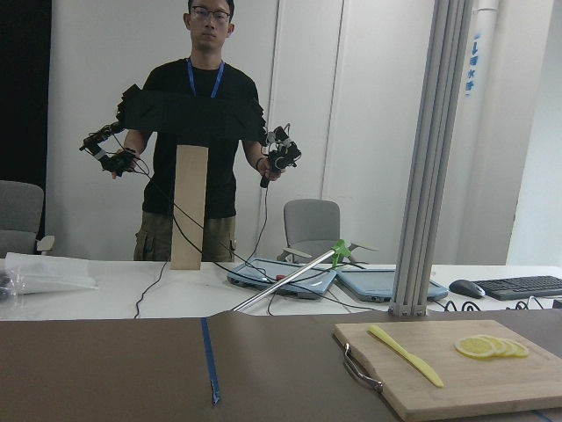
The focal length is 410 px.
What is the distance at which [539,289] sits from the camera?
135.2 cm

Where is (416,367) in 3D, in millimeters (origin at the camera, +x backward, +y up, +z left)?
(-568, -215, -188)

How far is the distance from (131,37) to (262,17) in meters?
0.789

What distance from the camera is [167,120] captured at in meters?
1.211

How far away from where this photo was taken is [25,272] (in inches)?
38.72

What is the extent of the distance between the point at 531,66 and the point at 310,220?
1.605m

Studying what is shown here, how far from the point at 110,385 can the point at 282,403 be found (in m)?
0.211

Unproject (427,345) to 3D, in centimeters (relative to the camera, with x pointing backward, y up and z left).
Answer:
(-64.4, -20.9, -23.0)

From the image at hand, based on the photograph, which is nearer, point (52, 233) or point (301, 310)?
point (301, 310)

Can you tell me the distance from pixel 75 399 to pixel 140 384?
74mm

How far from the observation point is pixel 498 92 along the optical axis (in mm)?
2631

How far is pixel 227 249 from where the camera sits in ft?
5.715

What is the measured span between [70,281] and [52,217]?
1542 millimetres

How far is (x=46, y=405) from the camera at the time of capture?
45.1cm

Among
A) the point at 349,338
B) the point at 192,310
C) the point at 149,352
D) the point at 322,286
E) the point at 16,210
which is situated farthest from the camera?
the point at 16,210

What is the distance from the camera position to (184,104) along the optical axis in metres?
1.210

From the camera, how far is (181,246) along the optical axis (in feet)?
4.205

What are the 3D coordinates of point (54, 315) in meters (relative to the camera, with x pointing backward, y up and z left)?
(-0.905, -0.226, 0.503)

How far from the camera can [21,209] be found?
6.678 ft

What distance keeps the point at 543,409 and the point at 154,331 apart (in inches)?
21.92

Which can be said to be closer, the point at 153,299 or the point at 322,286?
the point at 153,299

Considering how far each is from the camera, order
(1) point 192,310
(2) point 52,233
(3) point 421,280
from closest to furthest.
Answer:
(3) point 421,280 → (1) point 192,310 → (2) point 52,233

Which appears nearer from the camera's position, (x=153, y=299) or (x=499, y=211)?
(x=153, y=299)
